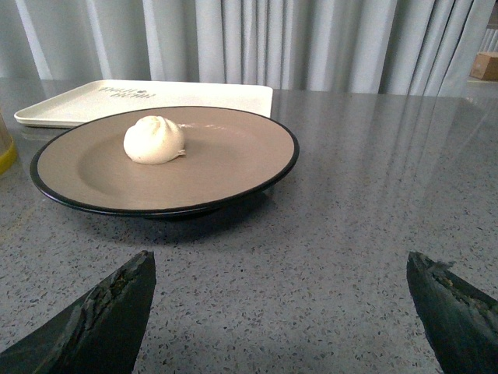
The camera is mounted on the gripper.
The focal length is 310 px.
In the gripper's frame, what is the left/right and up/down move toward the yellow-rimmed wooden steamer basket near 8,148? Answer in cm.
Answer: left: 28.1, then down: 6.2
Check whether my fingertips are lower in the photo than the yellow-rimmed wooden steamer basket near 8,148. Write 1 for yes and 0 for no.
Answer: 1
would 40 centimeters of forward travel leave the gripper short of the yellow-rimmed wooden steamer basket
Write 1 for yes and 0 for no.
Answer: 0
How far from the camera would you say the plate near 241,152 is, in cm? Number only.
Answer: 32.4
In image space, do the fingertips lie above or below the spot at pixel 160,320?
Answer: above
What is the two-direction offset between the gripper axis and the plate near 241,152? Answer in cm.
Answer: left: 1.7, then down: 5.8
